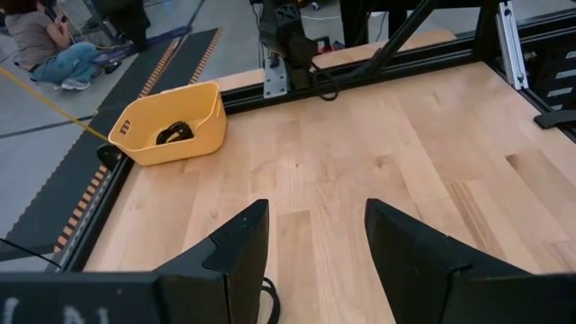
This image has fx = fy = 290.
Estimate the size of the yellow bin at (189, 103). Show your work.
True size ~ 21.4 cm
Opposite edges: (108, 138), (224, 114)
Size in the image = sqrt((224 - 108)**2 + (138 - 114)**2) = 118 px
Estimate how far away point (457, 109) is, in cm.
48.9
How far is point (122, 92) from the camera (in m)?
2.902
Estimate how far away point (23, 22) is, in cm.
277.9
